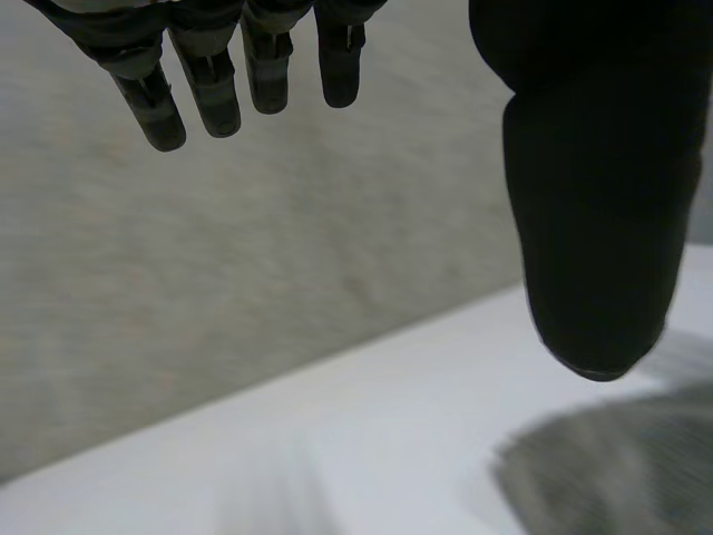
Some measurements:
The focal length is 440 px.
The point at x=328, y=291 has a depth from the camera of 71.8 cm.
Depth-wise, of the point at x=48, y=112 and the point at x=490, y=130, the nearer is the point at x=48, y=112.
From the viewpoint of this photo, the point at x=491, y=475 is 37.8 cm away.
The 3D distance between the point at x=491, y=475 and the point at x=48, y=112 comes to 66.6 cm.
